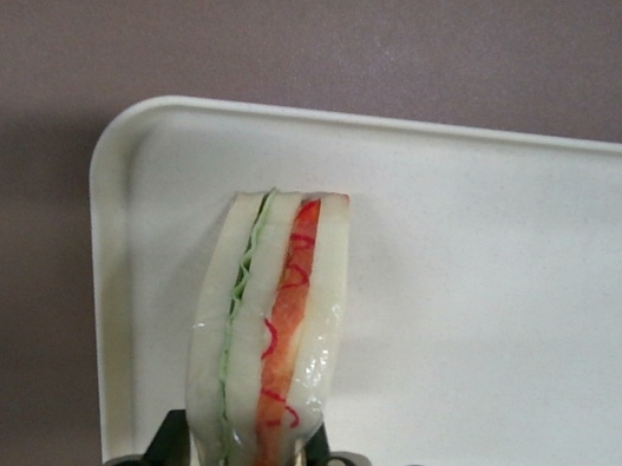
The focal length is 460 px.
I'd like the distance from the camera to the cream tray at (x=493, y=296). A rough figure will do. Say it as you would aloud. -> Twenty-one centimetres.
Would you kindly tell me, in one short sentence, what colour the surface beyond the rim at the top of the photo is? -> The surface is a greyish, purplish brown.
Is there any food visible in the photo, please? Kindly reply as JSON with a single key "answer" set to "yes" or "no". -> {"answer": "yes"}
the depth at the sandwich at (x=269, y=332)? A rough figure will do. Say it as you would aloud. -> Thirteen centimetres.
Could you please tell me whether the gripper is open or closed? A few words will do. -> Partly open, around an item
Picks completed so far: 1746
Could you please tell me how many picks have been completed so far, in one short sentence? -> So far, 1746 picks have been completed.
